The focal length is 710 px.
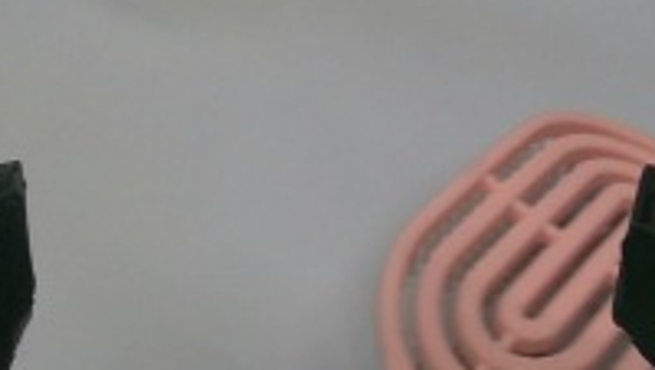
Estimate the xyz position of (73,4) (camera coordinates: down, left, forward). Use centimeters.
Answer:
(-8.6, 12.2, 32.8)

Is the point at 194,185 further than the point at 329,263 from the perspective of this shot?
Yes

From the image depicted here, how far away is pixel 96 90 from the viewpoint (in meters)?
0.283

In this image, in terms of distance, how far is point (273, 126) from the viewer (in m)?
0.266

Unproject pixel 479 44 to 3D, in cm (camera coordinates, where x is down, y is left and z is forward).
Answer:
(-5.8, -6.1, 29.9)

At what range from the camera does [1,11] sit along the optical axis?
0.325m

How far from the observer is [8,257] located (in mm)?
79

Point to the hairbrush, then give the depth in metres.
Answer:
(509, 345), 0.170 metres

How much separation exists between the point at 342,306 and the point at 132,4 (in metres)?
0.192

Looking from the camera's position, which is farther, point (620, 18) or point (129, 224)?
point (620, 18)

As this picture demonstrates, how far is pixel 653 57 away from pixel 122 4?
0.750ft

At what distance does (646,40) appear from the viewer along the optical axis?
298 millimetres

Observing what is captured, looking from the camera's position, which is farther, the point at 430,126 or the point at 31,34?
the point at 31,34

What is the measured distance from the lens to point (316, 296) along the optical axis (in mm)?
215

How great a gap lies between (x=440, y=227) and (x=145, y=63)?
0.521 feet

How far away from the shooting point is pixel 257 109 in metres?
0.273

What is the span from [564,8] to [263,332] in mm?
201

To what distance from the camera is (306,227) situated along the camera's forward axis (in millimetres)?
233
